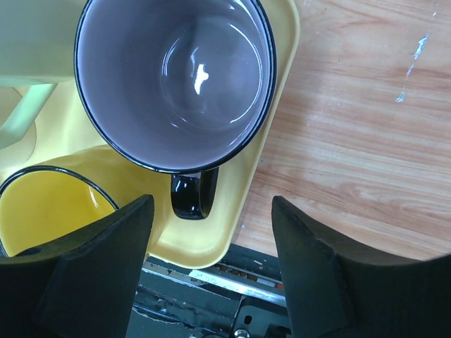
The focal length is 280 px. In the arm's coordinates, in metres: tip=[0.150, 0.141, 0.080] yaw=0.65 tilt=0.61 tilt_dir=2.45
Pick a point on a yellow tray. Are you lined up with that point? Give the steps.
Yellow tray: at (192, 244)
Where the gripper would land if it went straight down: (212, 202)
Offset right in the picture ≈ -0.032 m
Offset up in the picture ≈ -0.070 m
Picture right, in the arm's axes = (cos(yaw), sin(yaw)) = (cos(0.65), sin(0.65)) = (0.796, 0.605)
Picture up, in the arm's axes = (-sin(yaw), cos(yaw)) = (-0.605, 0.796)
Move = offset right * picture right + offset up * picture up = -0.032 * (0.796, 0.605) + (-0.070) * (-0.605, 0.796) = (0.017, -0.075) m
Goal = tip + move = (0.150, 0.141) + (0.017, -0.075) = (0.167, 0.066) m
Length of the move = sqrt(0.017^2 + (-0.075)^2) = 0.077 m
Lined up (within 0.02 m)? 0.077 >= 0.02, so no
